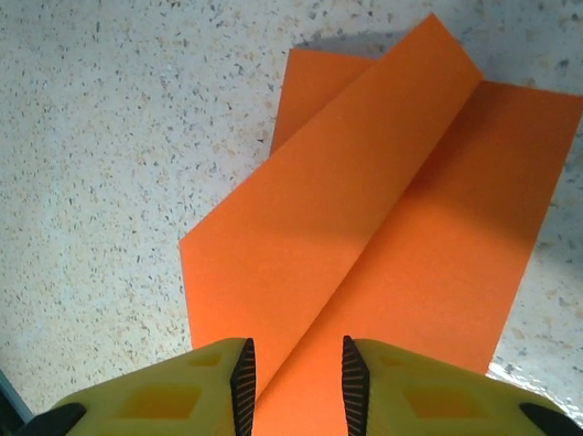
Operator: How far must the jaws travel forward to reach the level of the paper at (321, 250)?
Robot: The paper at (321, 250): 1.6 in.
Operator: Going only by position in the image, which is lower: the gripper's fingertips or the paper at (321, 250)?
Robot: The gripper's fingertips are lower in the image.
